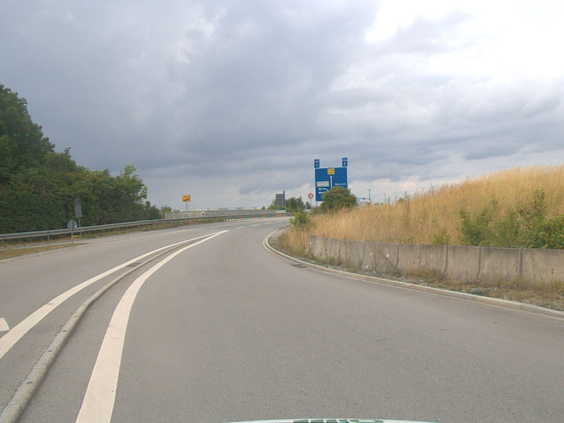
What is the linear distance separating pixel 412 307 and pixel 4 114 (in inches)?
1912

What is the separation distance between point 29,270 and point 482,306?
14.9 metres

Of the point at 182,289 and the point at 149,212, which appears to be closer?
the point at 182,289

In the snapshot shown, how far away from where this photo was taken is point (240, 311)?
9.18m

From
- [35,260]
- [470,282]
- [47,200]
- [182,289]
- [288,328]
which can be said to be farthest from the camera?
[47,200]

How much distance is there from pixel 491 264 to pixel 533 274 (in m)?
1.06

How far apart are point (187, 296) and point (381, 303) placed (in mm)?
3969

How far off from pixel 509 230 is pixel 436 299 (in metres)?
3.22

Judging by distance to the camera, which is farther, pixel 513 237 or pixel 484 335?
pixel 513 237

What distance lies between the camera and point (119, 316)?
29.6ft

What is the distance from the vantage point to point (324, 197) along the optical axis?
53.6 m

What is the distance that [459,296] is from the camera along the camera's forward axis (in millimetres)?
10216

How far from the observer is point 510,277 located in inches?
426

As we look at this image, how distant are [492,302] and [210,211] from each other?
7009cm

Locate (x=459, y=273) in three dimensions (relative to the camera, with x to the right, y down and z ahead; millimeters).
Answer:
(3801, 1264, 12042)

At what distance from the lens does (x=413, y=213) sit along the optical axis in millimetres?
20203

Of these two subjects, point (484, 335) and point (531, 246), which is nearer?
point (484, 335)

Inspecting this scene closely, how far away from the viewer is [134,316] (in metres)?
8.89

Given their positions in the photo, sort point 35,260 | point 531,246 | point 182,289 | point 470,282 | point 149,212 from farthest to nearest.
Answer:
point 149,212
point 35,260
point 182,289
point 470,282
point 531,246

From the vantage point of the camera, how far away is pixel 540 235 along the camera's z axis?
37.8 ft

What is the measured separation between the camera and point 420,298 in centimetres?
1011

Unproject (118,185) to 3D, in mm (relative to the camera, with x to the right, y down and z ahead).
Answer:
(-15284, -2350, 53997)

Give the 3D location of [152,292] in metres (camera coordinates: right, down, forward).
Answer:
(-2.70, 1.61, 12.06)
